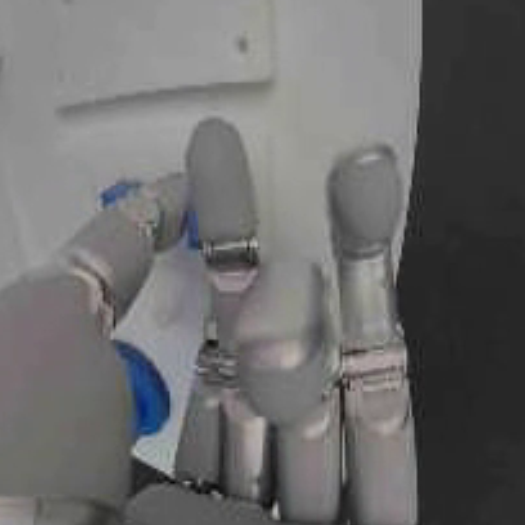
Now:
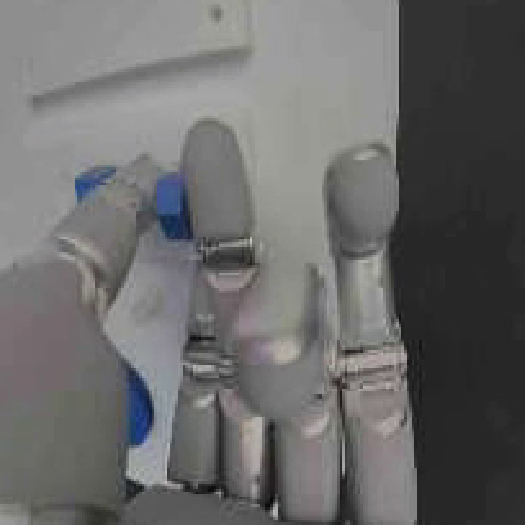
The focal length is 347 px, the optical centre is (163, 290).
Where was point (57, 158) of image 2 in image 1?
[85, 165]
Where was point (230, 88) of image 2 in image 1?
[253, 113]
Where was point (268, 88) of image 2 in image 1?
[291, 116]
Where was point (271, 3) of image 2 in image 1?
[296, 33]
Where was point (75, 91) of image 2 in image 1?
[104, 103]
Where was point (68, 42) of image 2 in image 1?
[96, 57]
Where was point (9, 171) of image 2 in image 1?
[37, 172]
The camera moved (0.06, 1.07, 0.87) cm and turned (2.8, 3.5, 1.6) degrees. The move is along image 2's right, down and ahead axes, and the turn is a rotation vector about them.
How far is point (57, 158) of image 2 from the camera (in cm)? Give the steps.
Match in image 1: (85, 165)
Lens distortion: too large to triangulate
Estimated depth: about 15.9 cm
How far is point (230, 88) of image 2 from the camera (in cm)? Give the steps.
Match in image 1: (253, 113)
Lens distortion: too large to triangulate
Estimated depth: about 11.6 cm
